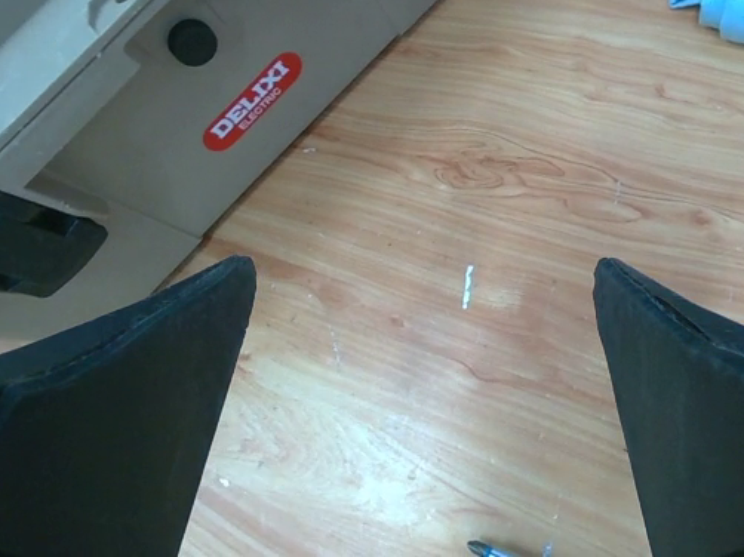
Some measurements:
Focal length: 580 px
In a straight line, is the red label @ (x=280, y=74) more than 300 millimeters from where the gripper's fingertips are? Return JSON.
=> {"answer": false}
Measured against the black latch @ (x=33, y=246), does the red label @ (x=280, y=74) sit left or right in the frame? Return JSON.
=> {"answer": "right"}
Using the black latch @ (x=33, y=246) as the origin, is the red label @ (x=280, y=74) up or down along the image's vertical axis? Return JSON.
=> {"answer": "up"}
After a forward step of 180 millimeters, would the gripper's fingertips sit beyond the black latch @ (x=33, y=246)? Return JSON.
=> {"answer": true}
